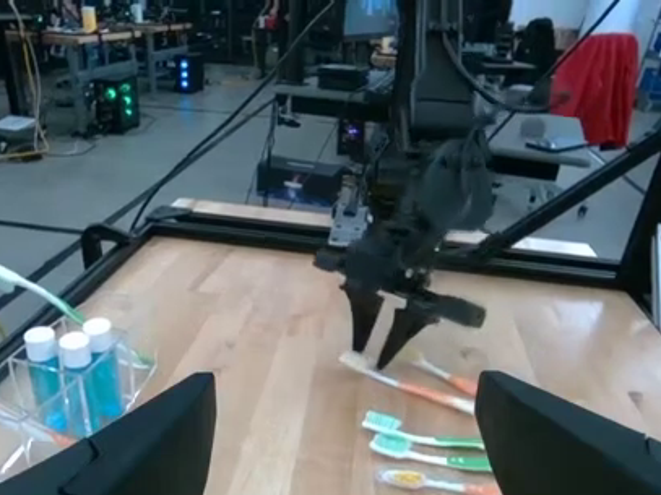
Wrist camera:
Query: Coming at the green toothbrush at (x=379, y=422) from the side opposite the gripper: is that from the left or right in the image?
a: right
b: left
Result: a
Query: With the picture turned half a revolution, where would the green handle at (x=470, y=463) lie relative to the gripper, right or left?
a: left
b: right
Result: a
